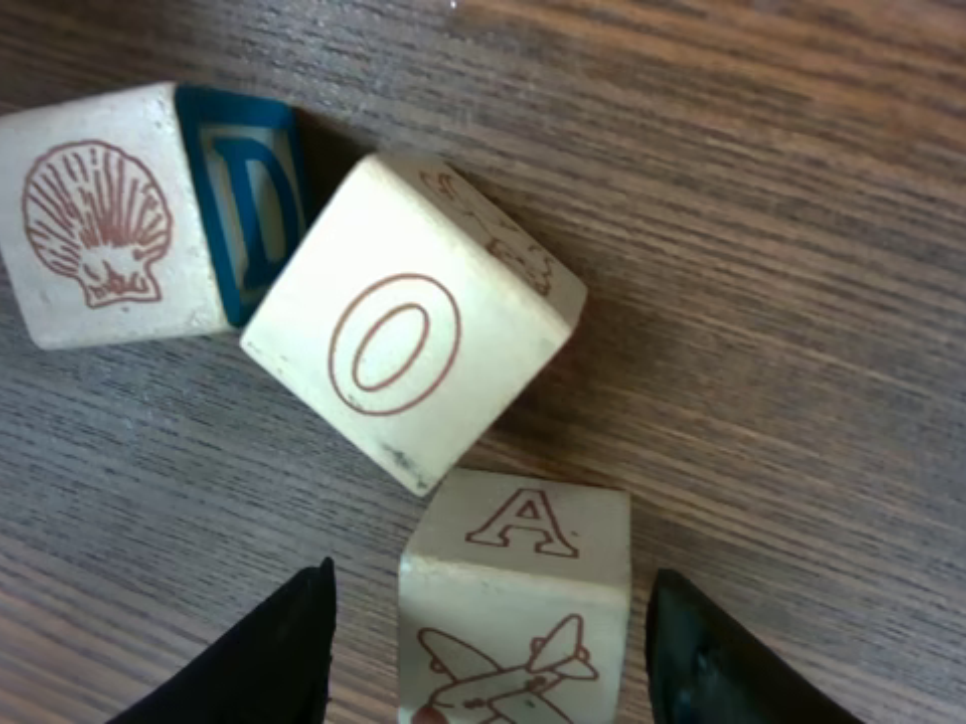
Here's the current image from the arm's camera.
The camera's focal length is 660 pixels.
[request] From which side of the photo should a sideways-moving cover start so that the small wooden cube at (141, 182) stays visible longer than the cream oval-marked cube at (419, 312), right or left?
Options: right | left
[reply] right
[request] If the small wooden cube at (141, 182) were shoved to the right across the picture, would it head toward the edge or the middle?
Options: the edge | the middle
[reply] the middle
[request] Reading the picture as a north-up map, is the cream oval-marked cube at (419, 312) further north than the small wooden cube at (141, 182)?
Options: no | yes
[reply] no
